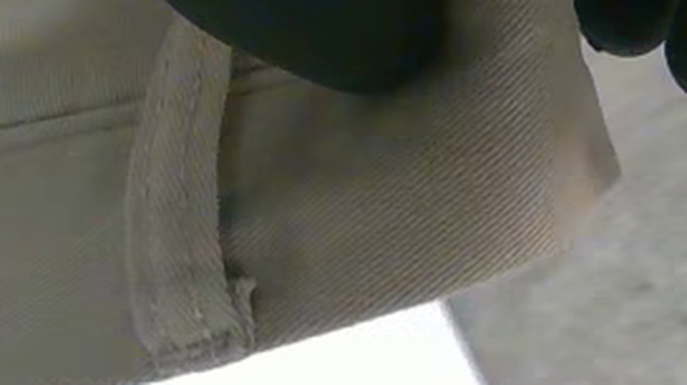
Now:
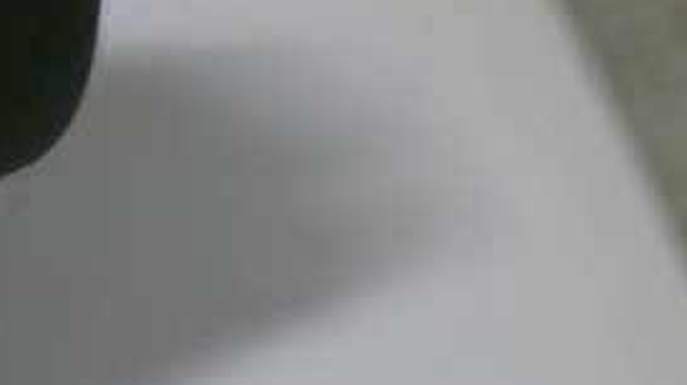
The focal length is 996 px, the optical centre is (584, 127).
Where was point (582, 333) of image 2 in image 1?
out of view
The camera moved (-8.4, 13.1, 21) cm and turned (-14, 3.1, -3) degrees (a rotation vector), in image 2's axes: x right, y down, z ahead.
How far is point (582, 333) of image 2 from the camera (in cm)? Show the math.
In image 1: out of view, so can't triangulate
Depth by eye: about 42.4 cm
